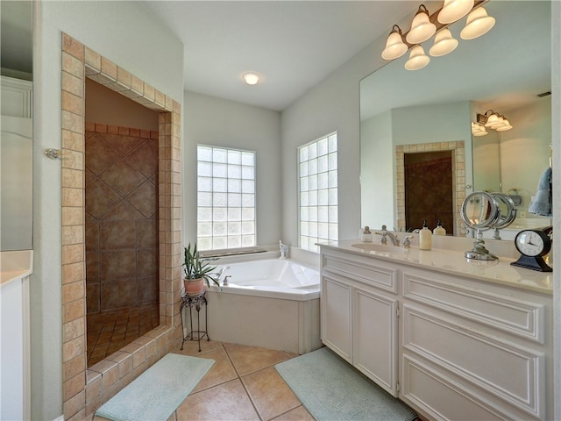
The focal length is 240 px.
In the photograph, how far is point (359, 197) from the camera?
231 cm

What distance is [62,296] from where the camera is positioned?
4.30 feet

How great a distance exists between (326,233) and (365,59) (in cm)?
185

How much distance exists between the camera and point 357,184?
2.34 meters

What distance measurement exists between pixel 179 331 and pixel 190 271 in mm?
548

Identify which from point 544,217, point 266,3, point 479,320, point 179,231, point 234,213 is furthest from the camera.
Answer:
point 234,213

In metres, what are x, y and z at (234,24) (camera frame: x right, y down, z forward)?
(-0.38, -1.54, 1.95)

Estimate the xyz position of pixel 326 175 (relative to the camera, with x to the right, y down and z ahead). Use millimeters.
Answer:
(559, -420, 2865)

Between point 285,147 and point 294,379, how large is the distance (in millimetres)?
2886

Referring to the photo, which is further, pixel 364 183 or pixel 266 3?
pixel 364 183

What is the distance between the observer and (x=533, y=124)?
1296 millimetres

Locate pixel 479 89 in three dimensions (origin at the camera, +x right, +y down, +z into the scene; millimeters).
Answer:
(1273, -775, 1507)

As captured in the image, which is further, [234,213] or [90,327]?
[234,213]

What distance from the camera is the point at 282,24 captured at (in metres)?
1.96

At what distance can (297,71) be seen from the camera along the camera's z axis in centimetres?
262

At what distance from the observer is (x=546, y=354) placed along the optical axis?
875 mm

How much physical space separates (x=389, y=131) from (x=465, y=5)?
852mm

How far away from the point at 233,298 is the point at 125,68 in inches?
79.6

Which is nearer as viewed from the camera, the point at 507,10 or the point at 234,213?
the point at 507,10

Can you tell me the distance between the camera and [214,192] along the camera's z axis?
3.26m

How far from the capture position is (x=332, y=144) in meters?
2.76

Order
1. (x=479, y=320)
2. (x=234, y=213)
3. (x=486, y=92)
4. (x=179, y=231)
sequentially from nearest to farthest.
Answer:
(x=479, y=320)
(x=486, y=92)
(x=179, y=231)
(x=234, y=213)

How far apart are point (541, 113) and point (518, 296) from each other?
3.37ft
